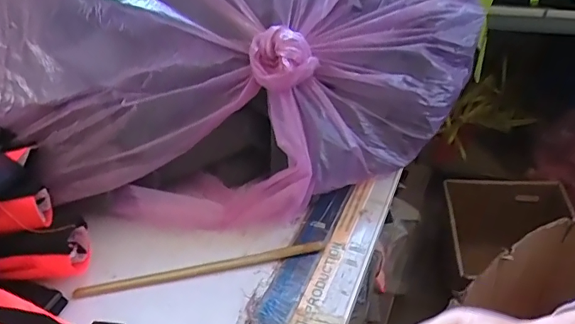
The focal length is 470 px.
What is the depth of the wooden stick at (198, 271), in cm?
64.0
